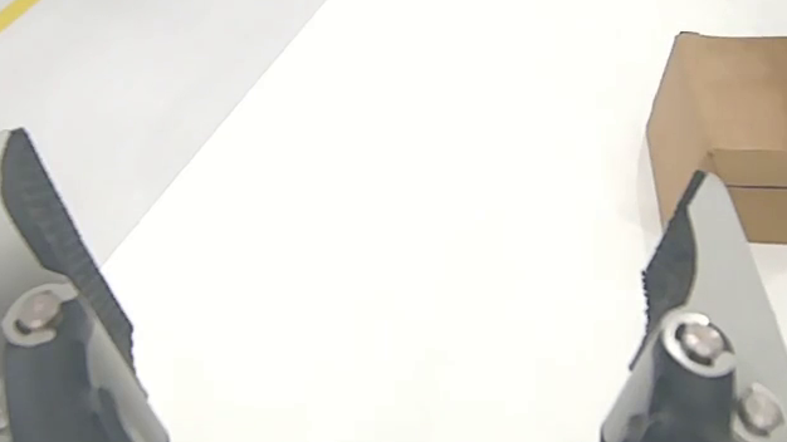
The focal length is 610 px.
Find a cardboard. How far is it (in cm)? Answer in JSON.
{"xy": [781, 118], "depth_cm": 28.2}
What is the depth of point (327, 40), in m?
0.476
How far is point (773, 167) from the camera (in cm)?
28.2
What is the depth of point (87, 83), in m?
1.468
